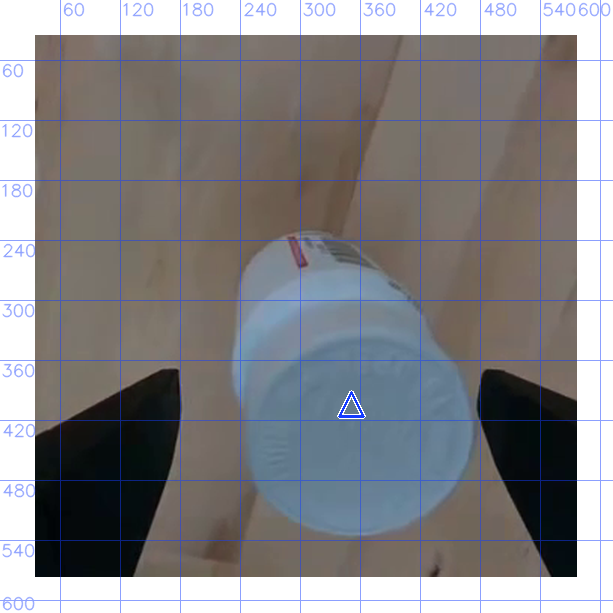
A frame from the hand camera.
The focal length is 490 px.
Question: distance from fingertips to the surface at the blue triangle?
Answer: roughly 0.024 m

